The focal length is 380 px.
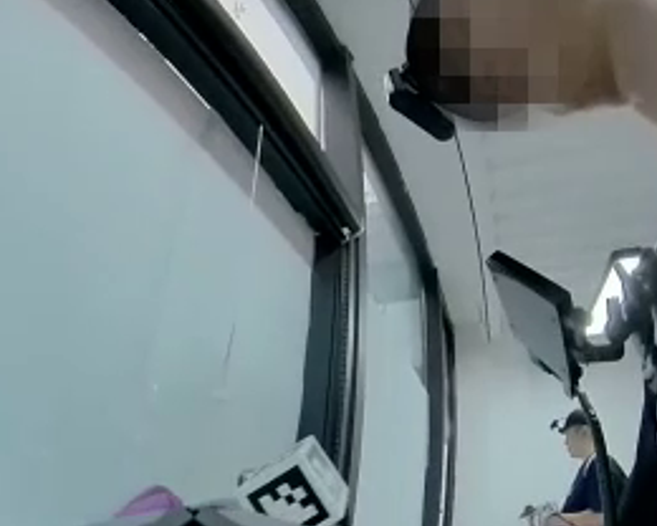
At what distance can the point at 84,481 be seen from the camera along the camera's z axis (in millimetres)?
255

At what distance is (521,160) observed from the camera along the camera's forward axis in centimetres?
177.5

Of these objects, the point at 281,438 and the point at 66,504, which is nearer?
the point at 66,504

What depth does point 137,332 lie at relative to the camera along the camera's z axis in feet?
1.170

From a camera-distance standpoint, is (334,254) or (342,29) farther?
(342,29)

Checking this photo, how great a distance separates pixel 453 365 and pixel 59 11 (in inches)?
109.53

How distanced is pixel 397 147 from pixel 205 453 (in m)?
1.549

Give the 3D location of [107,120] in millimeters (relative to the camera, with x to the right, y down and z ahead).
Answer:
(-234, -172, 376)

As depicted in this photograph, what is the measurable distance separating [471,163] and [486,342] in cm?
143.1

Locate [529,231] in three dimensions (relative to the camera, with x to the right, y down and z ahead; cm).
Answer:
(108.0, -18.6, 212.4)

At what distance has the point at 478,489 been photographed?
2.248 metres

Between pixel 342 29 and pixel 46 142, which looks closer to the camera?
pixel 46 142

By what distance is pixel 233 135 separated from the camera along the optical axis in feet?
2.025

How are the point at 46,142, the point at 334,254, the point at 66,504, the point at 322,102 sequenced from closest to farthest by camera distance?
the point at 66,504 → the point at 46,142 → the point at 334,254 → the point at 322,102

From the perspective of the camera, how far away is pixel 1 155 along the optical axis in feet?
0.823

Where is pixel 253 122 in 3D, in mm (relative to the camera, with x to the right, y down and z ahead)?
(-108, -226, 602)

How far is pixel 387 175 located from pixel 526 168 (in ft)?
2.136

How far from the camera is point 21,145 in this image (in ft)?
0.892

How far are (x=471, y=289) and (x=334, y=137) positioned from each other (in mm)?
1768

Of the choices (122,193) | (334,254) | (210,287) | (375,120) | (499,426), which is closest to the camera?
(122,193)

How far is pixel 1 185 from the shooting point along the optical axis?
24.7 cm

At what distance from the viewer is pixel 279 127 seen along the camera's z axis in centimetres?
62.7

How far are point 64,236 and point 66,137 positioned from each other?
0.109 metres
